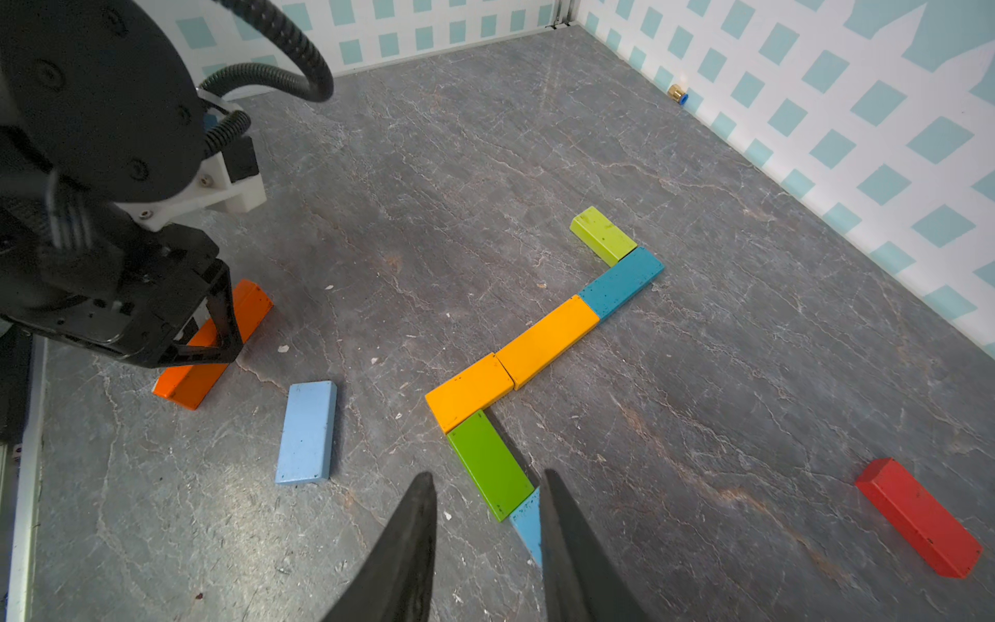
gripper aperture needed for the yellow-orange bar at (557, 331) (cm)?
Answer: 3.0 cm
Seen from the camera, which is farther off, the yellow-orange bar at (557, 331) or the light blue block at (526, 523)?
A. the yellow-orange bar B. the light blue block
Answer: A
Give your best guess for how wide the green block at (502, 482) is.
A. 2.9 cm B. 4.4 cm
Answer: A
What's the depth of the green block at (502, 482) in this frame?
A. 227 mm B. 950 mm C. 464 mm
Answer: A
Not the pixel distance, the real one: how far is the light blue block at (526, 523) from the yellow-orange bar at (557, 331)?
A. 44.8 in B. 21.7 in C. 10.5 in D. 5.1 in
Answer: D
